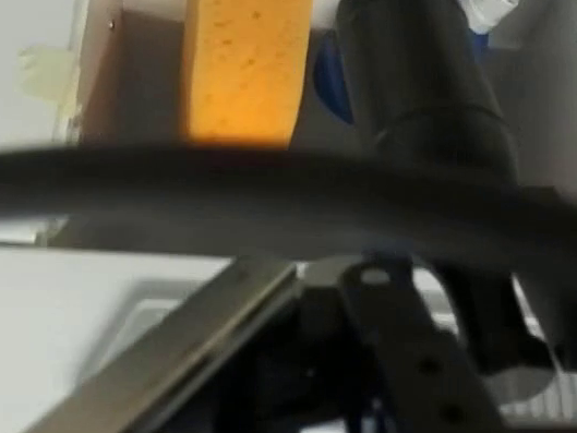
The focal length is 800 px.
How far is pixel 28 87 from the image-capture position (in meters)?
0.314

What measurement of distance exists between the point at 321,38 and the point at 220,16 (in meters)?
0.089

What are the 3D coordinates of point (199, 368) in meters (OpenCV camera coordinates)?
(-0.012, 0.020, 0.106)

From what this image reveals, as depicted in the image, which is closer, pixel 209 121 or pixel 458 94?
pixel 458 94

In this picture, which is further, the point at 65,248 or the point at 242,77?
the point at 242,77

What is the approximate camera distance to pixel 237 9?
39.0 centimetres

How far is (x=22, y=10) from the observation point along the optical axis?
12.88 inches

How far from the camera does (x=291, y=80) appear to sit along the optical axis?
39.5cm

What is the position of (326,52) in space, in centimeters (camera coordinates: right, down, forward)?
(2.2, -9.5, 45.9)

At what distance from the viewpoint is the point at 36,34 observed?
1.062 ft

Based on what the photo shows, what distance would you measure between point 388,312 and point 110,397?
0.039 metres

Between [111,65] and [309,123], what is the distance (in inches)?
5.25

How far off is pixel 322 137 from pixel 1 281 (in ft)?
0.856

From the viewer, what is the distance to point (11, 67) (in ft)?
1.038

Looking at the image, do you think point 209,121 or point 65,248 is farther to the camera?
point 209,121

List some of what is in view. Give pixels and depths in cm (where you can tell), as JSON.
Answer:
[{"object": "blurred cable", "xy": [120, 185]}, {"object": "faintly ringed black cylinder", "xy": [420, 56], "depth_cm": 18.0}]

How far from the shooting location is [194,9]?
403 mm

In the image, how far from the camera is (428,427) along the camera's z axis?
8.8cm
